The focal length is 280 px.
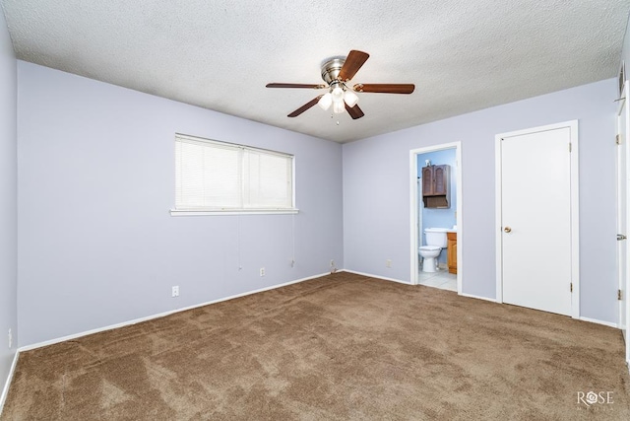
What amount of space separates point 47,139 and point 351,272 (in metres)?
4.51

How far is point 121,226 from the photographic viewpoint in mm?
2902

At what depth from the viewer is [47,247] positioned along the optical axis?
8.22ft

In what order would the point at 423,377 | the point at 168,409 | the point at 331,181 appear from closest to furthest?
the point at 168,409, the point at 423,377, the point at 331,181

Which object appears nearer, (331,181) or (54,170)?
(54,170)

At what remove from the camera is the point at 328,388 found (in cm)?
186

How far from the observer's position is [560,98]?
3127 mm

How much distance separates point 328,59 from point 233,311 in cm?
282

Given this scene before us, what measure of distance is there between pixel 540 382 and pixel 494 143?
8.97ft

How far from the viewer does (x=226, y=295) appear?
3725 millimetres

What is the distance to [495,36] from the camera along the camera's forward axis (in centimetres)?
214

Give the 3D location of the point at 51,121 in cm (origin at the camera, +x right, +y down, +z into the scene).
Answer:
(-237, -80, 254)

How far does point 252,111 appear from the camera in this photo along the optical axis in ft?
12.1

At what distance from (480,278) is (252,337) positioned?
2.99 m

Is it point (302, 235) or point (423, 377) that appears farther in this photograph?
point (302, 235)

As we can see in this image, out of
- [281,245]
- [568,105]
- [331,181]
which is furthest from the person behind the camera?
[331,181]

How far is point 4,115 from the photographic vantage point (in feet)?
6.18

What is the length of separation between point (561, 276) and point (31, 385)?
15.8ft

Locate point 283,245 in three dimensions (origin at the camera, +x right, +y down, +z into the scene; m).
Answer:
(-0.50, 0.56, 4.43)

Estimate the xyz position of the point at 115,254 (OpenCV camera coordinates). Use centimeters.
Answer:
(-202, 45, 286)

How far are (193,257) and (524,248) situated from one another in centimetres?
398

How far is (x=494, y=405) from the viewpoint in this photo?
5.51ft

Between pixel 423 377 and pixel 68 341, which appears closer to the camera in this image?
pixel 423 377
